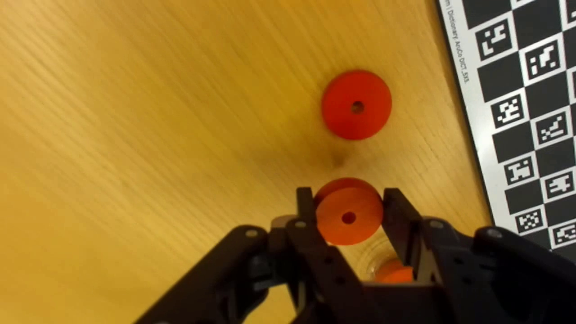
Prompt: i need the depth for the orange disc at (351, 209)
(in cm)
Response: That's 16.3 centimetres.

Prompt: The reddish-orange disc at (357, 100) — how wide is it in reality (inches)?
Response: Maybe 1.4 inches.

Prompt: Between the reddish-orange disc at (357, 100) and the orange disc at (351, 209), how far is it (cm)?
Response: Looks like 5.6 centimetres.

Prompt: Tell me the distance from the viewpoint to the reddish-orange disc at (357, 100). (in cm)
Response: It's about 17.0 centimetres away.

